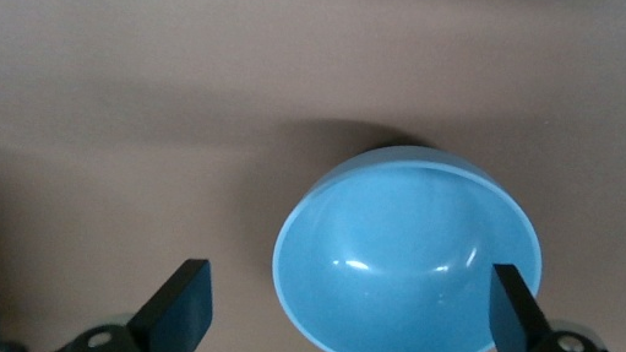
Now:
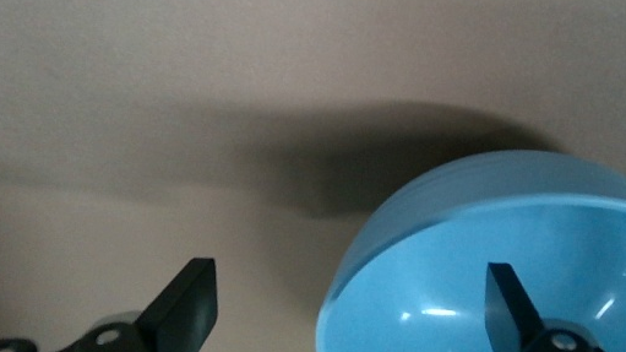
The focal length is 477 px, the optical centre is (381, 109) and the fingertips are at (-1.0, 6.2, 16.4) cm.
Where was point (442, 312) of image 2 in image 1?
[362, 266]
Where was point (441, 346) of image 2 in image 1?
[359, 289]
